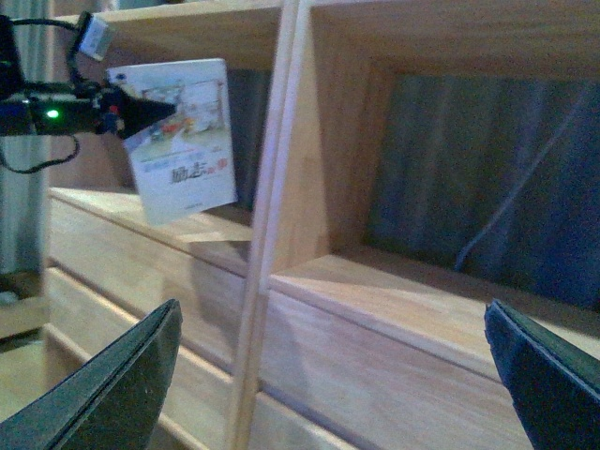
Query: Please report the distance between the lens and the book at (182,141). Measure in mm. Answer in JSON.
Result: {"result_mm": 493}
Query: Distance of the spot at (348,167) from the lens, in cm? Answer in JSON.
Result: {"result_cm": 60.2}
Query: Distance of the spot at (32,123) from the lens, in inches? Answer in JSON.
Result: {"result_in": 15.9}
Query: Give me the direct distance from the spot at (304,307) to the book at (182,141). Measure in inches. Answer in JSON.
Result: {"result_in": 10.6}
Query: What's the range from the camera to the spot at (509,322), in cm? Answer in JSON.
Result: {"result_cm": 9.0}
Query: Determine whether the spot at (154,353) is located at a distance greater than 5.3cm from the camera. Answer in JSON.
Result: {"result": true}
